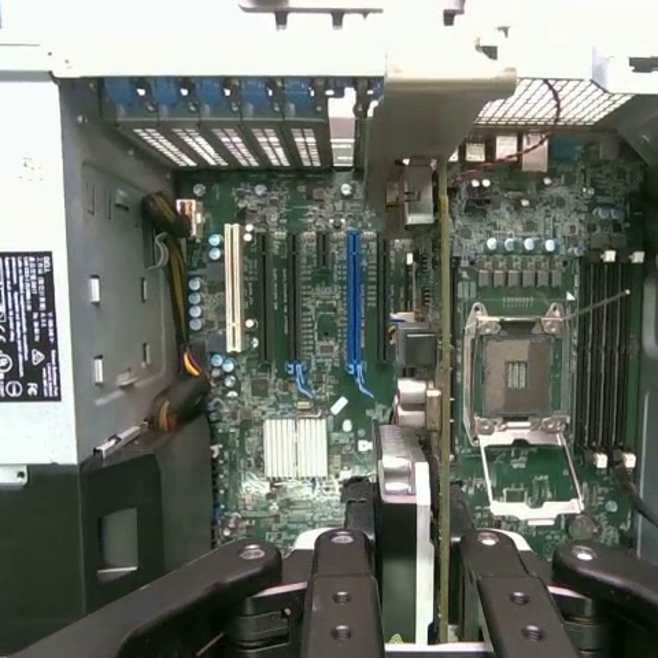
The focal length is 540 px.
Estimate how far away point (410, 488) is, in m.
0.122
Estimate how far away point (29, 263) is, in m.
0.227
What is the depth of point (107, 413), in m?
0.265
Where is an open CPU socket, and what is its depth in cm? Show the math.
Pixel: (517, 368)
Edge pixels: (511, 317), (526, 519)
Span in the image = √((526 − 511)² + (519 − 317)²) = 203 px
Real span ≈ 13.6 cm
Distance = focal length × real span / span in the image = 540 × 13.6 / 203 = 36.2 cm
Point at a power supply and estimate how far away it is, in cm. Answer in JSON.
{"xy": [3, 303], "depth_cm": 22.7}
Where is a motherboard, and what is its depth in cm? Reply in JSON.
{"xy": [306, 221], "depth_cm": 37.3}
